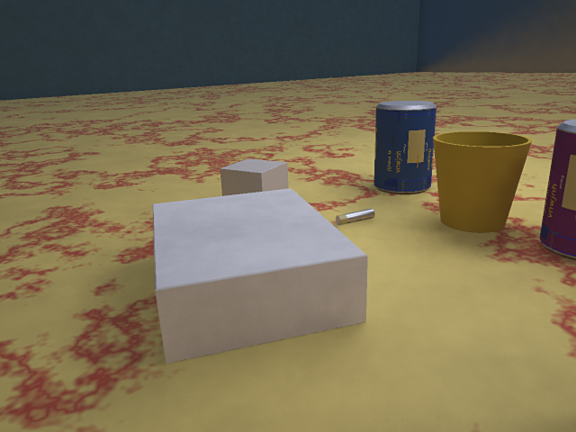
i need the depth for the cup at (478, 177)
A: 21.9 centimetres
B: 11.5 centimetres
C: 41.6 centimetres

C

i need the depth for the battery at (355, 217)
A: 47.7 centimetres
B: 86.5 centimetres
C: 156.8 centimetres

A

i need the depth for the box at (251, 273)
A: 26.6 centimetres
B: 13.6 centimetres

A

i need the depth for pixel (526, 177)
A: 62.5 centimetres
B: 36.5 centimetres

A

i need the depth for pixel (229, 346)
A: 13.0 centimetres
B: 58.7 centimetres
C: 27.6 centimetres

C

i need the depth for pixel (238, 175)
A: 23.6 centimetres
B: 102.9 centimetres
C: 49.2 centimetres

C

